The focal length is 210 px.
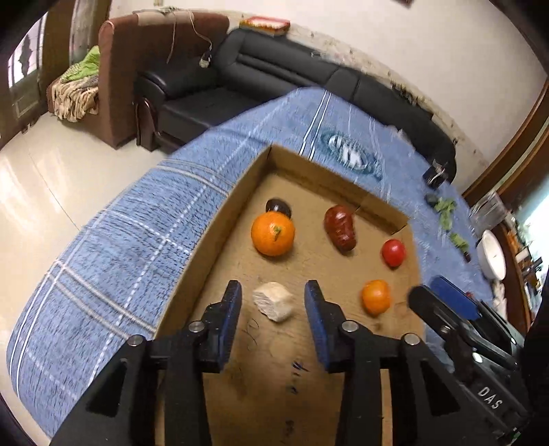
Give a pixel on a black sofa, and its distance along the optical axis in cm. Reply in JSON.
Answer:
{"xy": [275, 79], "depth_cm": 104.9}

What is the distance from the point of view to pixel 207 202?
0.609 ft

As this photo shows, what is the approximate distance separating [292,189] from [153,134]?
49.16 inches

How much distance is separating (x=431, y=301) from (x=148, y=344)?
15.6 centimetres

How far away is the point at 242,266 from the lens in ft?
0.54

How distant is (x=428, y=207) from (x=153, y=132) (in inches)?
54.06

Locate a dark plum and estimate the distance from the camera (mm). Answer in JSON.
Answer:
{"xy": [278, 207], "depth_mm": 188}

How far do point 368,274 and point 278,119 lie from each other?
27.3 centimetres

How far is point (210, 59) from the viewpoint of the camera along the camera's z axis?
3.404ft

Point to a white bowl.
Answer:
(491, 254)

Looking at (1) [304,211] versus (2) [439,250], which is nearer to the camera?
(1) [304,211]

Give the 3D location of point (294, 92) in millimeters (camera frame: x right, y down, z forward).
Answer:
(52, -350, 450)

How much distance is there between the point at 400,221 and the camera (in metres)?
0.23

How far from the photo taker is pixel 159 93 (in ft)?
2.76

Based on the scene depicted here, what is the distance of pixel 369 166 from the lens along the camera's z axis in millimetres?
354

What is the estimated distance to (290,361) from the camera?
0.442 feet

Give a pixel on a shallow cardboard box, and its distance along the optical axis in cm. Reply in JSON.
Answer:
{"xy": [213, 226], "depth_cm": 14.2}

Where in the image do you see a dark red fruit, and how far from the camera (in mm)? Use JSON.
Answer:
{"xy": [340, 227], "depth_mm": 200}

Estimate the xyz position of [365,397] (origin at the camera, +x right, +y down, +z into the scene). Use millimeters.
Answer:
(26, 47, 42)

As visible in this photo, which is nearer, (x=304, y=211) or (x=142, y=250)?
(x=142, y=250)

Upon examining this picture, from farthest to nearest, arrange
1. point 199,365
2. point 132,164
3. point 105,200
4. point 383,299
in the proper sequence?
point 132,164 → point 105,200 → point 383,299 → point 199,365

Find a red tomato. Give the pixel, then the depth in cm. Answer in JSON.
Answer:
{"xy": [394, 252], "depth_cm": 21.2}

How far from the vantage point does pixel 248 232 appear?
0.18 m
